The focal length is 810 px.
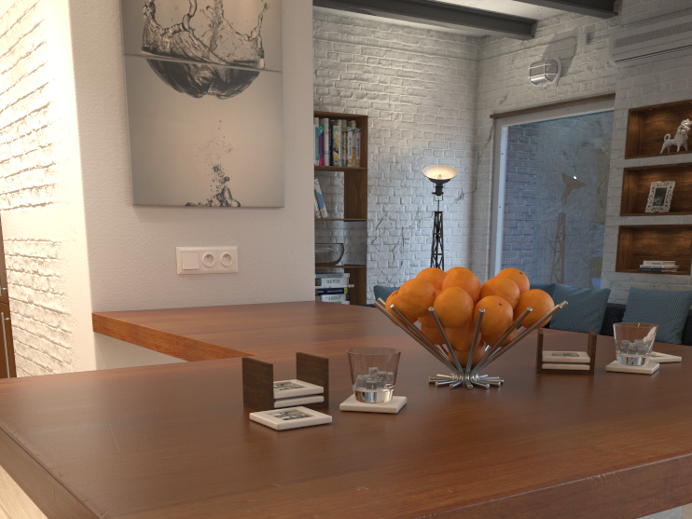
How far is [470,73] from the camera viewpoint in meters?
8.50

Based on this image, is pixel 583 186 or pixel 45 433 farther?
pixel 583 186

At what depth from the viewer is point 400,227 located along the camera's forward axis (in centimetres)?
809

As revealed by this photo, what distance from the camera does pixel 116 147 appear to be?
10.4 feet

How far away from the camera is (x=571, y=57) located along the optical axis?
7573 mm

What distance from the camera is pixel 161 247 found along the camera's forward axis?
3.26 m

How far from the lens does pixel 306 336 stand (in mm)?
2331

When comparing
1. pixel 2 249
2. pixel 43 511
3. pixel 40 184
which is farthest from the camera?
pixel 2 249

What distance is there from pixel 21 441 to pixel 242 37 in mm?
2550

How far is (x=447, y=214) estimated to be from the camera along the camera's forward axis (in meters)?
8.40

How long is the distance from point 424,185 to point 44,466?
24.3 ft

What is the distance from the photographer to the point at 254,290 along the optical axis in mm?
3490

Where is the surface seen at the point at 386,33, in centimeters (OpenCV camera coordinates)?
(36, -197, 793)

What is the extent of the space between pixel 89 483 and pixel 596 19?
720cm

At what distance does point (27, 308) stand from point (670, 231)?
4922 millimetres

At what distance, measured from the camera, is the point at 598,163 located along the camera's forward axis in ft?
24.3

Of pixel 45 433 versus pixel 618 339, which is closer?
pixel 45 433

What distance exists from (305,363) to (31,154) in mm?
2697

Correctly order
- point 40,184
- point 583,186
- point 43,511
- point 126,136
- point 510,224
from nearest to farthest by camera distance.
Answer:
point 43,511, point 126,136, point 40,184, point 583,186, point 510,224

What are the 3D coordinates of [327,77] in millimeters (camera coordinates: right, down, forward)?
(-163, -1534, 7599)

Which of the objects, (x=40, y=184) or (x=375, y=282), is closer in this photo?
(x=40, y=184)

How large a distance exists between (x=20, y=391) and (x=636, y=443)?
1.08 m

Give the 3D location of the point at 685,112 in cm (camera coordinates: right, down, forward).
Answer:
(257, -107, 662)
